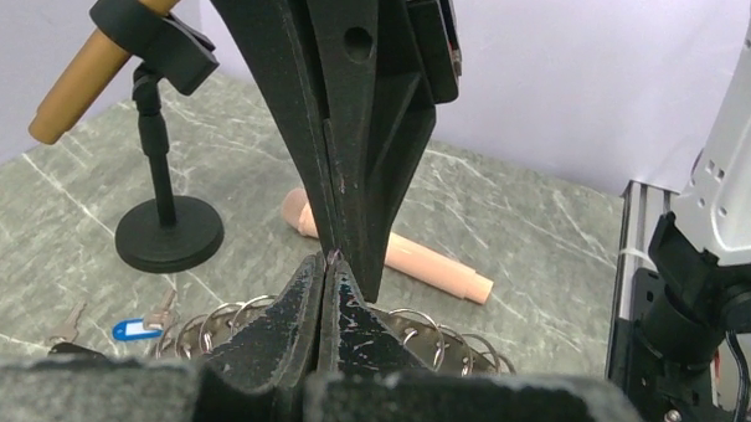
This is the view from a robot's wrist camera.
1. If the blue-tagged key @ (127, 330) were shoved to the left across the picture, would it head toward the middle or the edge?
the edge
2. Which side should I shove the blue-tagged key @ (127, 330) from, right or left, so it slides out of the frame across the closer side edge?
right
